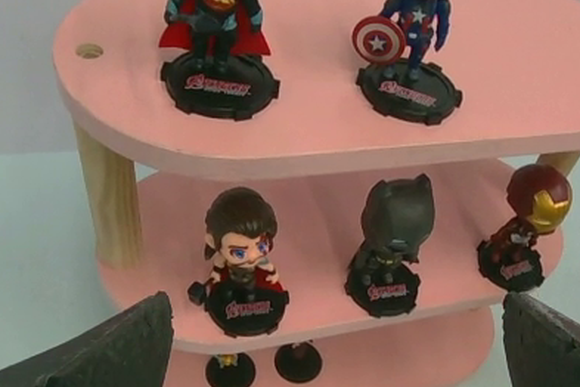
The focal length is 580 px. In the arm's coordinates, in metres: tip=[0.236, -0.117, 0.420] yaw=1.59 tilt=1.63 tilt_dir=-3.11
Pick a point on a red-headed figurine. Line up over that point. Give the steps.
Red-headed figurine: at (537, 188)
Where the gripper would land: below the image
Gap right in the image ≈ 0.166 m
Gap up in the image ≈ 0.218 m
Image right, in the arm's axes = (cos(yaw), sin(yaw)) = (cos(1.59), sin(1.59)) = (-0.019, 1.000)
Image up, in the arm's axes = (-sin(yaw), cos(yaw)) = (-1.000, -0.019)
Move = gap right * image right + gap up * image up = 0.166 * (-0.019, 1.000) + 0.218 * (-1.000, -0.019) = (-0.221, 0.162) m
Goal = tip + move = (0.236, -0.117) + (-0.221, 0.162) = (0.015, 0.045) m
Length of the move = sqrt((-0.221)^2 + 0.162^2) = 0.274 m
Lined up before the move (within 0.02 m)? 0.274 >= 0.02, so no
